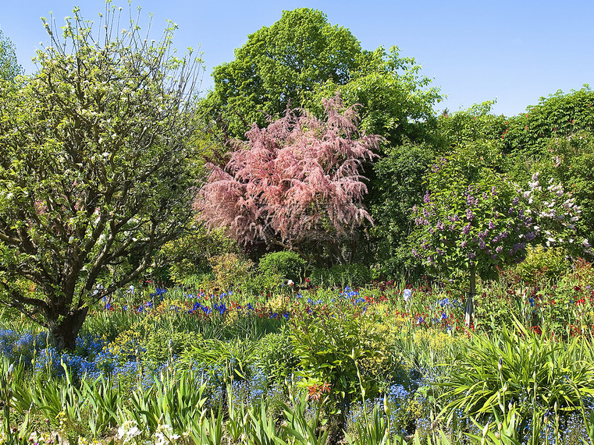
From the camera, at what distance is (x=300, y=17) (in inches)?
521

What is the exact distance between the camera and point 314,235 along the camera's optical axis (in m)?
9.45

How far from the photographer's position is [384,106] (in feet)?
34.2

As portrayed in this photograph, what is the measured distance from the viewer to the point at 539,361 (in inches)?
130

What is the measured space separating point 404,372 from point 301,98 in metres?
9.63

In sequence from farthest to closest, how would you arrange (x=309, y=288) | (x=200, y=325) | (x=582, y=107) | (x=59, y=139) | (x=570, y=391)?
(x=582, y=107), (x=309, y=288), (x=200, y=325), (x=59, y=139), (x=570, y=391)

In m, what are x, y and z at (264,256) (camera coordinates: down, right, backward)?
(0.74, -0.70, -10.33)

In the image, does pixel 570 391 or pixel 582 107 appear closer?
pixel 570 391

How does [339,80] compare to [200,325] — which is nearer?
[200,325]

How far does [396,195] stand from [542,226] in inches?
115

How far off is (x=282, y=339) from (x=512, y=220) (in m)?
3.13

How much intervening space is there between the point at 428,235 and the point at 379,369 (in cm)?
261

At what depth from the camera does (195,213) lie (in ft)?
18.1

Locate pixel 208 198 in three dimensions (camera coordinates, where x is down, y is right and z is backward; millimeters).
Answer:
(-520, -1893, -10366)

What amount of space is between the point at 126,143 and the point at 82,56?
854mm

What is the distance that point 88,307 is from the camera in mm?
4989

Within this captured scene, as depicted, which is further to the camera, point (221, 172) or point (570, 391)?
point (221, 172)

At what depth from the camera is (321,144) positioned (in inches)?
367

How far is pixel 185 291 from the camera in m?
8.59

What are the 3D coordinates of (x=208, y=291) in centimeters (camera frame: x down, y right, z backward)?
(106, -134, -733)

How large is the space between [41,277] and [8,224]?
0.59 m

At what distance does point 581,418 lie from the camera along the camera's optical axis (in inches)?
122

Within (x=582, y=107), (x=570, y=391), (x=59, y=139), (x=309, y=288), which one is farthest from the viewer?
(x=582, y=107)
